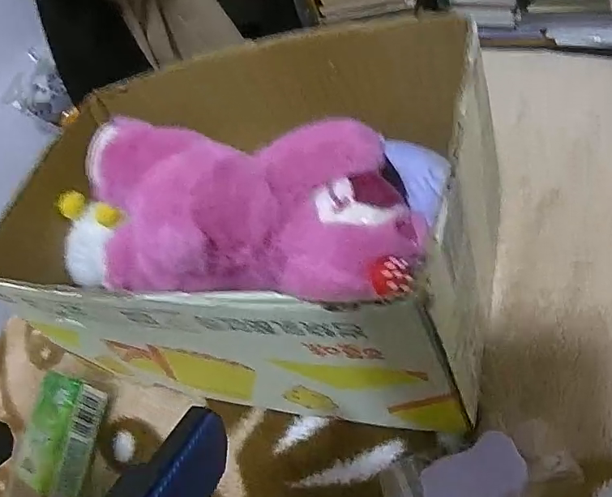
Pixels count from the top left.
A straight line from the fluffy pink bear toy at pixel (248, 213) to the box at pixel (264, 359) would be 0.056 metres long.
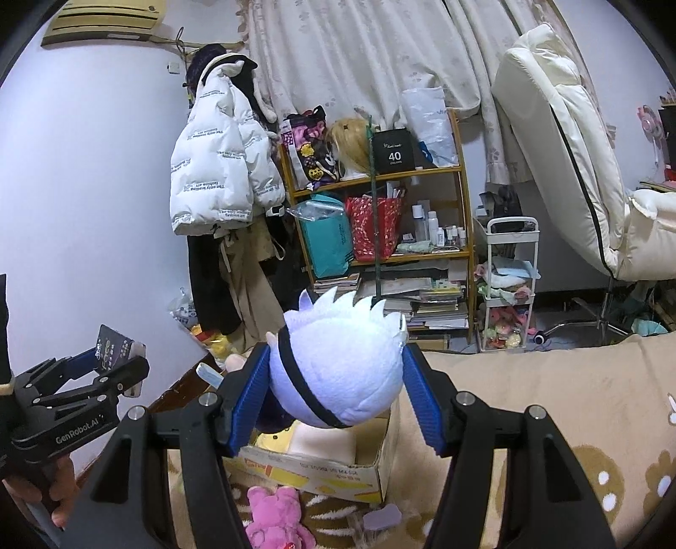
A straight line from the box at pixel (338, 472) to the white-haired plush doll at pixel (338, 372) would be 0.167 metres long.
